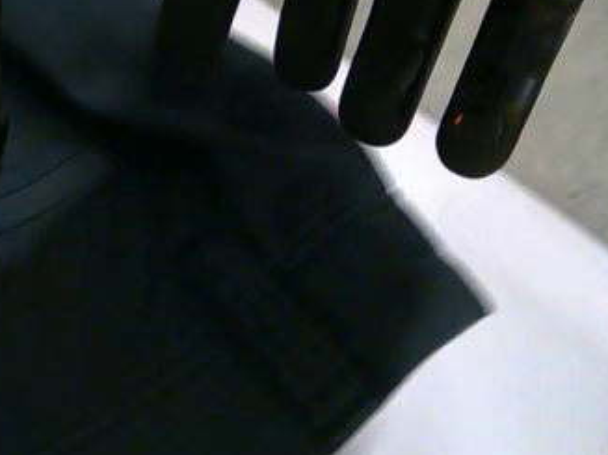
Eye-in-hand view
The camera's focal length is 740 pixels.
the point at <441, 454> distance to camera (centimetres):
29
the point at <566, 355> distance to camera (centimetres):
43
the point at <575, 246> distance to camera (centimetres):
59
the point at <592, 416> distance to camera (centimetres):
38
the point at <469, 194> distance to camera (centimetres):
56
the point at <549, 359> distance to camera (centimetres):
41
